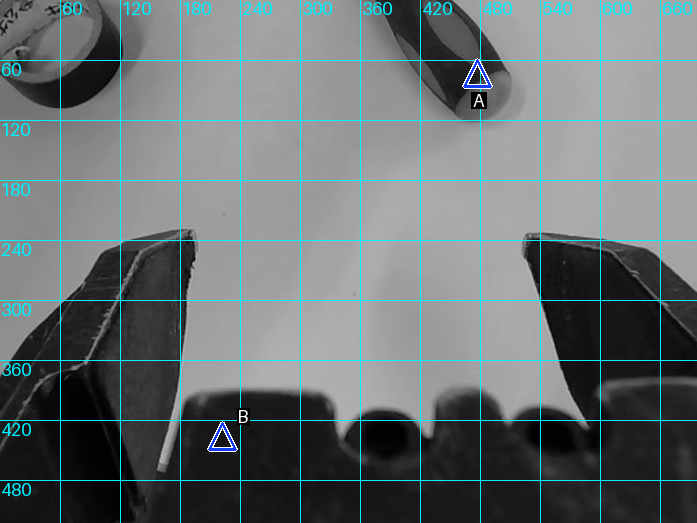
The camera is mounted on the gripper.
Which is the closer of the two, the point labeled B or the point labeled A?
point labeled B
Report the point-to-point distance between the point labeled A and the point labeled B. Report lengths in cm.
18.1
